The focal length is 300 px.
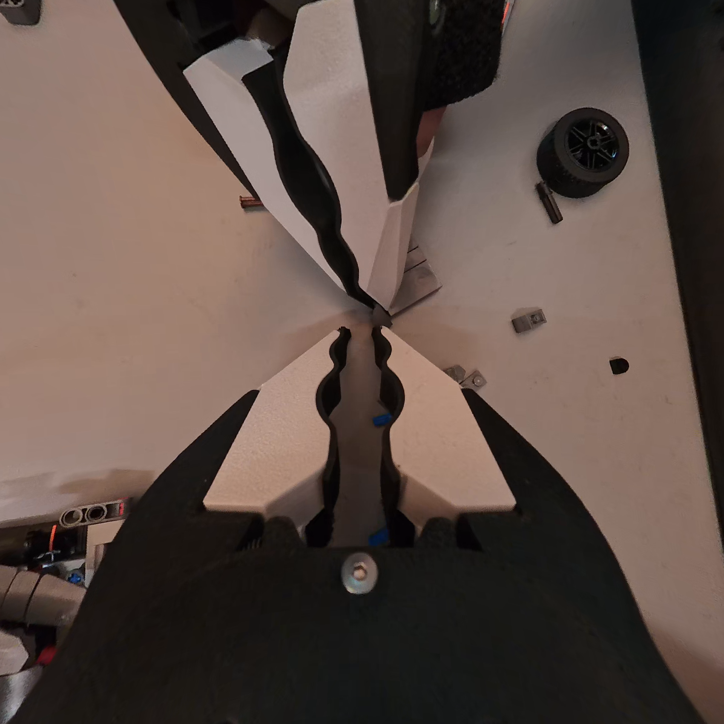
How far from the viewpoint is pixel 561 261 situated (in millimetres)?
169

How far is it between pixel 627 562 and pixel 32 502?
292mm

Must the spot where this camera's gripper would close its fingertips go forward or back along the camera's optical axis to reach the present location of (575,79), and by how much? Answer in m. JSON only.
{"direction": "forward", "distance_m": 0.027}

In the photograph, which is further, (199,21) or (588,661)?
(199,21)

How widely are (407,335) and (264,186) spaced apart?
0.092m

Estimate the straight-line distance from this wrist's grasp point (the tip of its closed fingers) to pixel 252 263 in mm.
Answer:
67

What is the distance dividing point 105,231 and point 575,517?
0.709 feet

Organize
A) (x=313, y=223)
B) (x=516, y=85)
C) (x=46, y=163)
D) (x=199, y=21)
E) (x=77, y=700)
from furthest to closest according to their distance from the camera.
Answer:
(x=516, y=85), (x=46, y=163), (x=313, y=223), (x=199, y=21), (x=77, y=700)

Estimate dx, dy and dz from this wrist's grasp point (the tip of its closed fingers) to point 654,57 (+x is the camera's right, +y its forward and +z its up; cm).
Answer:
(17.1, 2.6, 16.3)

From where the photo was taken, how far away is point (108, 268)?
15.0cm

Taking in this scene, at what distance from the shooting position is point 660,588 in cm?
15.8

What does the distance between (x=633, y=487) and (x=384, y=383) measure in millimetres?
159

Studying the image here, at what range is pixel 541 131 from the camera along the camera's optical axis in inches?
6.86

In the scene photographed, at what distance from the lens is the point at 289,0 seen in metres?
0.063

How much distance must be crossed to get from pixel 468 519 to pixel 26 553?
0.185 metres

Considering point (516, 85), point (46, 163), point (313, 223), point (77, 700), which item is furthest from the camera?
point (516, 85)

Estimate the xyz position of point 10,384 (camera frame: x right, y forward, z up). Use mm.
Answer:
(-165, 143, -10)

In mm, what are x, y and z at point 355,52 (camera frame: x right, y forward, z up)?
(-1, 64, 65)

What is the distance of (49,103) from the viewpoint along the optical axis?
0.507ft

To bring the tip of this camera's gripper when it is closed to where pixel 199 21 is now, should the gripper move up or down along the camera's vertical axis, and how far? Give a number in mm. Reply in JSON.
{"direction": "up", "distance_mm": 69}

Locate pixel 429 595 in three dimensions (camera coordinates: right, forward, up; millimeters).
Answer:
(10, 47, -36)

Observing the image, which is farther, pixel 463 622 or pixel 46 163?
pixel 46 163

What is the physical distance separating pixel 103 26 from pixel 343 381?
225mm

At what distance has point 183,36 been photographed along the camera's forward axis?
81 millimetres

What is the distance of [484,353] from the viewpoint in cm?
16.2

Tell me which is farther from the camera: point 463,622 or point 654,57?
point 654,57

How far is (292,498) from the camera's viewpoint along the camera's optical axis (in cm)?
6.5
